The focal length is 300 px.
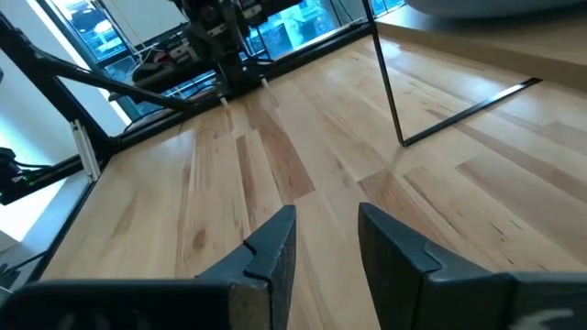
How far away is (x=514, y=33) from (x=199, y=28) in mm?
474

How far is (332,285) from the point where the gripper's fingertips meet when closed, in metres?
0.166

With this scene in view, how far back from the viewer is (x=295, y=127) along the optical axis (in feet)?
1.623

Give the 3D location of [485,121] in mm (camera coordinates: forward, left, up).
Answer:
(340, -215, 50)

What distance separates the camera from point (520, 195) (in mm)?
253

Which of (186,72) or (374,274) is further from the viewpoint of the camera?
(186,72)

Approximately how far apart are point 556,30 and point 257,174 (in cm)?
44.5

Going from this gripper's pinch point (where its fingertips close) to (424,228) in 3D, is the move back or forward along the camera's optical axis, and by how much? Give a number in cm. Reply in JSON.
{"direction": "forward", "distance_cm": 15.3}

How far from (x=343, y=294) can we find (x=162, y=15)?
11.624 ft

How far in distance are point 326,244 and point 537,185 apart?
19.2 cm

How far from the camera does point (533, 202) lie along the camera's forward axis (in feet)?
0.802

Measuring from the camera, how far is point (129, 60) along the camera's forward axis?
3.254 metres

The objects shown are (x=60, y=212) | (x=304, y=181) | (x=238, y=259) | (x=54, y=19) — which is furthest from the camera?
(x=54, y=19)

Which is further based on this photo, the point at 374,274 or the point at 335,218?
the point at 335,218

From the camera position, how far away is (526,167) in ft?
0.893

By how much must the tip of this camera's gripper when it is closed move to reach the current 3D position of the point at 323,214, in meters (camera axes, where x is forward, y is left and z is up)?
(0.209, -0.015, -0.035)

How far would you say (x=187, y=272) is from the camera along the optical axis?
324 millimetres

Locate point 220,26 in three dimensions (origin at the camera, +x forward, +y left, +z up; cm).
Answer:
(49.8, 13.3, 23.4)

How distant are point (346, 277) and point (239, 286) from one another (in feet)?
0.769

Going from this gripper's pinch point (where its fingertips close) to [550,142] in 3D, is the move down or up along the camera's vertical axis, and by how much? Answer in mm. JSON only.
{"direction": "up", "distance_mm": 40}

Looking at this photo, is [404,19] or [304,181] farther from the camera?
[404,19]

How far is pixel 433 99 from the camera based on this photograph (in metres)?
0.413

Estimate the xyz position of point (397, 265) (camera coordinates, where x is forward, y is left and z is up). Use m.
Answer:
(0.071, -0.024, -0.024)

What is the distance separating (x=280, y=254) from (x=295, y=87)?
1.960ft

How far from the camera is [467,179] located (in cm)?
28.7

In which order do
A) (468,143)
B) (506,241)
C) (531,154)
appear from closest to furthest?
(506,241) → (531,154) → (468,143)

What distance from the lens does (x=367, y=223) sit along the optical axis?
0.091 meters
